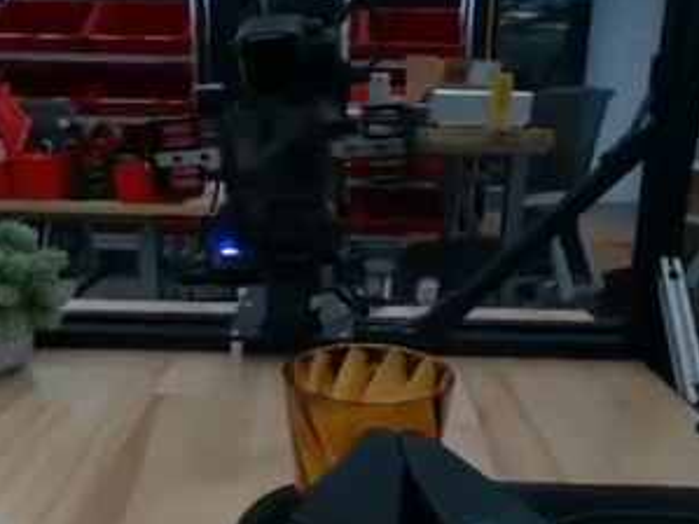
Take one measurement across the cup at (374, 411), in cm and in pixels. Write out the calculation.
Real size ≈ 8.5 cm
Edge pixels: (290, 421), (450, 402)
Size in pixels = sqrt((450 - 290)^2 + (421 - 402)^2) = 161 px
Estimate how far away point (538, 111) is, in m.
2.50
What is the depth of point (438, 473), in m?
0.09
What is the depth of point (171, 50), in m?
4.75
